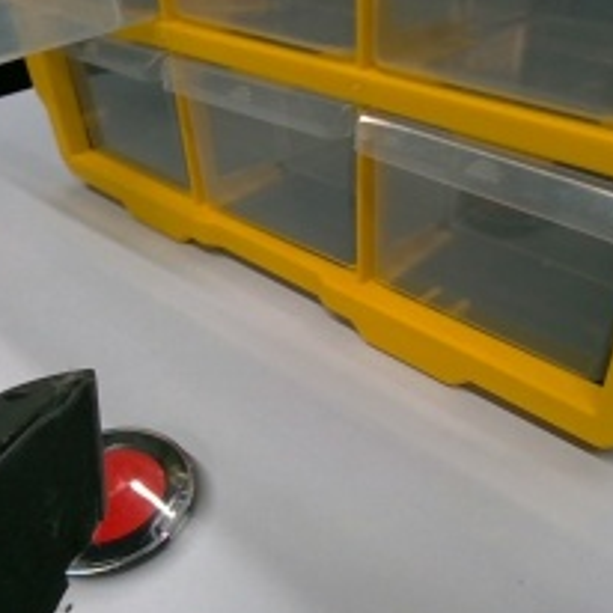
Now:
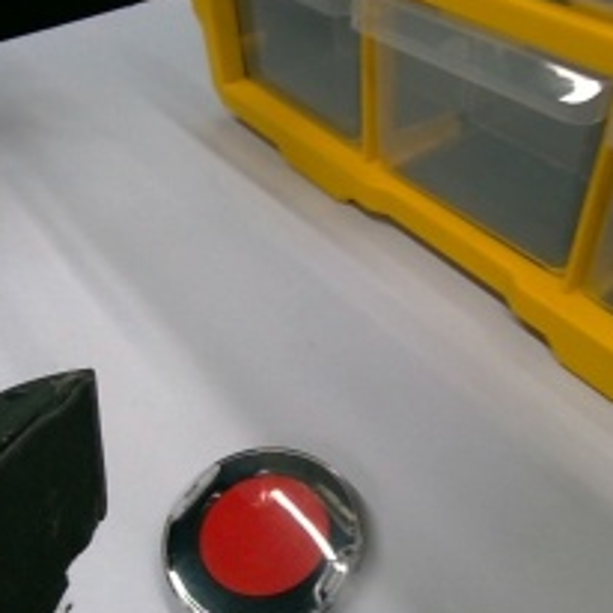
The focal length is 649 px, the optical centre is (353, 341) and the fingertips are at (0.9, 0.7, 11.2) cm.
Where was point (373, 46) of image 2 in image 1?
[186, 103]
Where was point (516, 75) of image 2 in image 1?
[289, 109]
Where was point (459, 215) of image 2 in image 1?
[276, 237]
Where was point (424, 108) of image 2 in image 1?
[243, 157]
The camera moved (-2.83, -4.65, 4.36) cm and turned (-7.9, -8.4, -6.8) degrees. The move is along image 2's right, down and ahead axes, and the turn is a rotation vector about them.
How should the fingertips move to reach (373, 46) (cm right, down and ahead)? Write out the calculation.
Same point in image 1: (186, 103)
Lens distortion: small
Corrected for the turn = (186, 103) rotated by (7.9, 8.4, 6.8) degrees = (313, -11)
Disparity in x = 313 - 373 = -60 px
Pixels from centre = 313 - 353 = -40 px
Depth = (focal length · move right - pixels from centre · move ahead) / disparity = (649 · (-2.83) - (-40) · 4.36) / (-60) = (-1836.67 - (-174.4)) / (-60) = -1662.27 / (-60) = 27.7 cm
Right of the camera = (x - centre x) · depth / focal length = (373 - 353) · 27.7 / 649 = 0.9 cm
Down from the camera = (y - centre y) · depth / focal length = (46 - 341) · 27.7 / 649 = -12.6 cm
From the fingertips = (right, down, depth) - fingertips = (0.9, -12.6, 27.7) - (0.9, 0.7, 11.2) = (0.0, -13.3, 16.5) cm
Between the fingers? no
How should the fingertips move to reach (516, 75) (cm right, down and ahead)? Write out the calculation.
Same point in image 1: (289, 109)
Lens distortion: small
Corrected for the turn = (289, 109) rotated by (7.9, 8.4, 6.8) degrees = (418, 2)
Disparity in x = 418 - 516 = -98 px
Pixels from centre = 418 - 353 = 65 px
Depth = (focal length · move right - pixels from centre · move ahead) / disparity = (649 · (-2.83) - 65 · 4.36) / (-98) = (-1836.67 - 283.4) / (-98) = -2120.07 / (-98) = 21.6 cm
Right of the camera = (x - centre x) · depth / focal length = (516 - 353) · 21.6 / 649 = 5.4 cm
Down from the camera = (y - centre y) · depth / focal length = (75 - 341) · 21.6 / 649 = -8.9 cm
From the fingertips = (right, down, depth) - fingertips = (5.4, -8.9, 21.6) - (0.9, 0.7, 11.2) = (4.5, -9.6, 10.4) cm
Between the fingers? no
